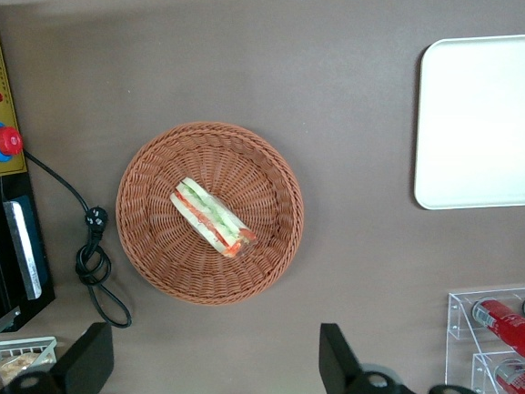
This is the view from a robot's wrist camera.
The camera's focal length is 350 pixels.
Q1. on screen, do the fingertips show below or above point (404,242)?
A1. The fingertips appear below point (404,242) in the shot.

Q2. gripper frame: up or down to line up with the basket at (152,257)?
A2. It's down in the gripper's frame.

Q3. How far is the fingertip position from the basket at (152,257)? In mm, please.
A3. 449 millimetres away.

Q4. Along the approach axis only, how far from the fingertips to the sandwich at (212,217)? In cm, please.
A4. The sandwich at (212,217): 34 centimetres.

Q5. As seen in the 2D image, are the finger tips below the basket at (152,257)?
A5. Yes.

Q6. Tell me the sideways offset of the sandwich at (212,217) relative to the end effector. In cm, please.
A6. About 3 centimetres left.

